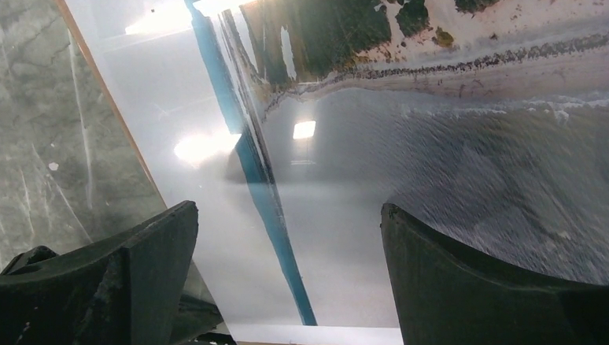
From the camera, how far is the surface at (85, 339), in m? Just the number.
0.072

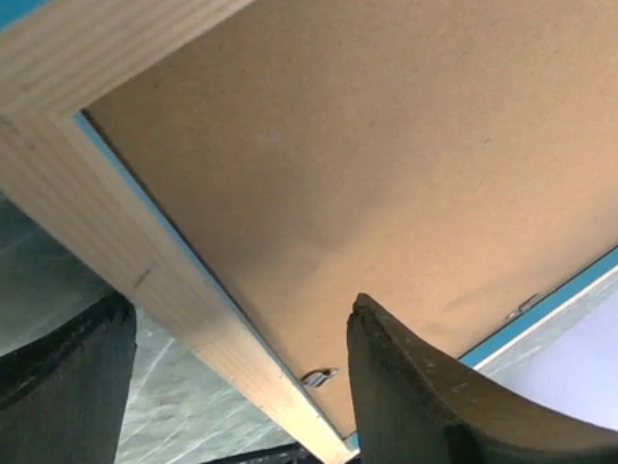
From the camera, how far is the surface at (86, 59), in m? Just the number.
0.070

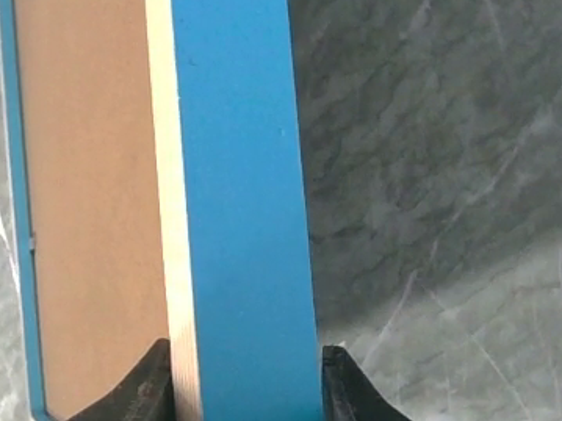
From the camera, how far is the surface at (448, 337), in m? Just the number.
0.257

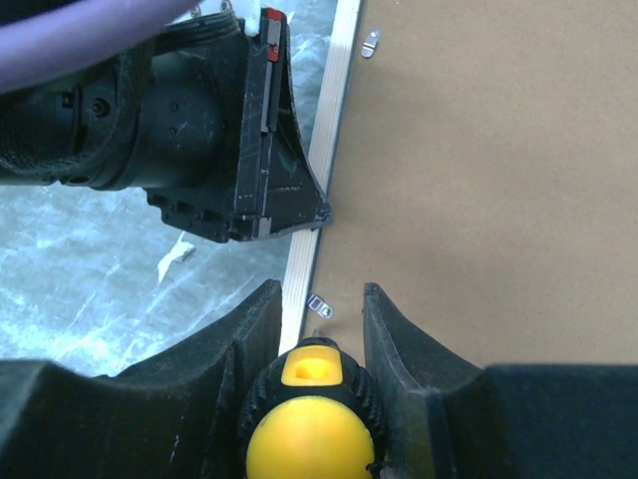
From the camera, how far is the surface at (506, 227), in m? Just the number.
0.273

